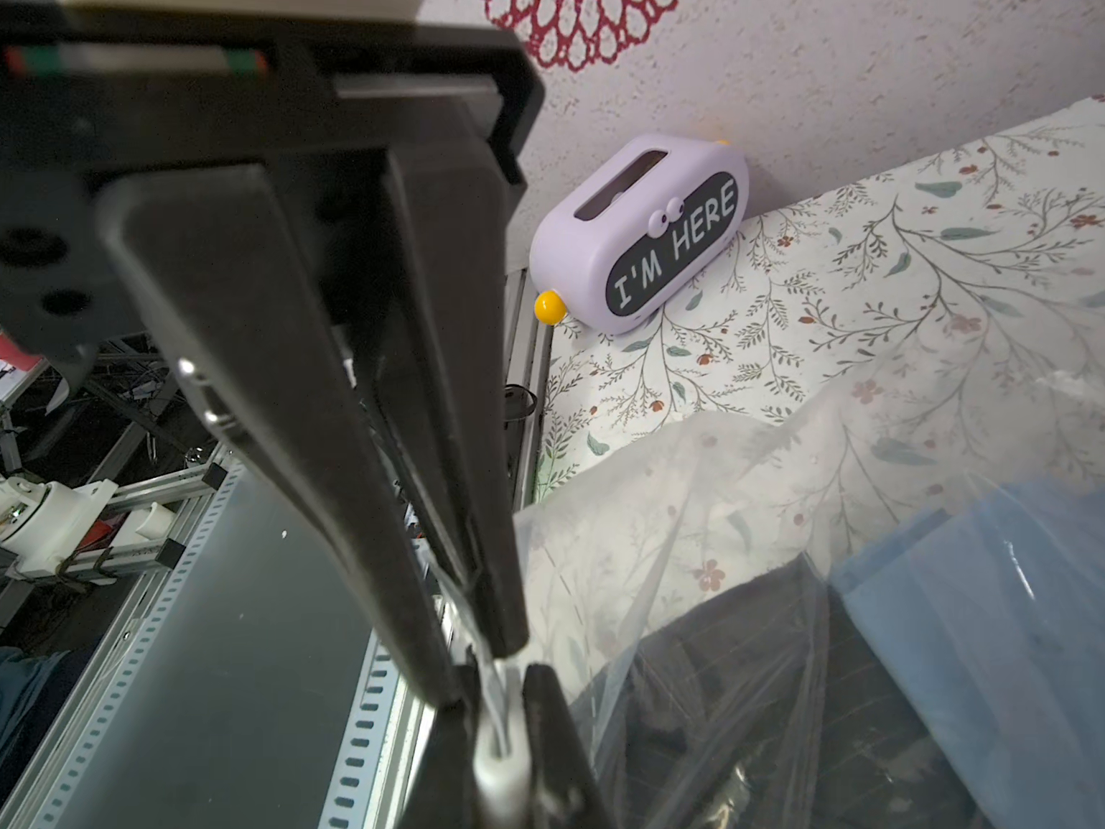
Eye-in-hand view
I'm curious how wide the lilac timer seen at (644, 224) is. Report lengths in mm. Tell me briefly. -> Edge to edge, the lilac timer seen at (644, 224) spans 134 mm.
